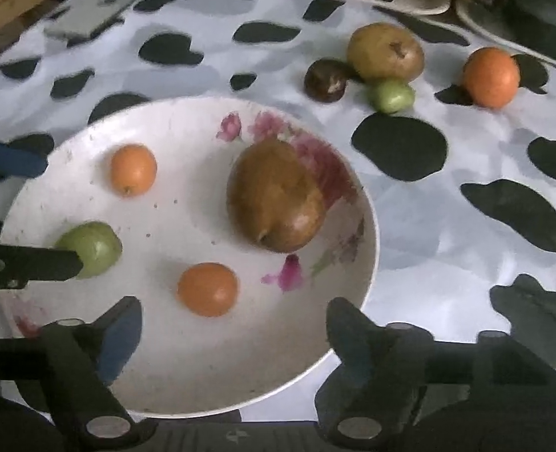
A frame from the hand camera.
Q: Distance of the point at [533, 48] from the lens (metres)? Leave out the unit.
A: 0.372
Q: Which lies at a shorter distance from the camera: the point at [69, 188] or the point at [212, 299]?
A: point at [212, 299]
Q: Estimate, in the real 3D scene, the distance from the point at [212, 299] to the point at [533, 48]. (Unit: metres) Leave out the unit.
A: 0.418
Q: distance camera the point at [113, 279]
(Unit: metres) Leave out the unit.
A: 0.217
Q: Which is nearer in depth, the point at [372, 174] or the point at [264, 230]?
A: point at [264, 230]
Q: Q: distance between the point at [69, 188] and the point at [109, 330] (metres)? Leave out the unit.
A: 0.179
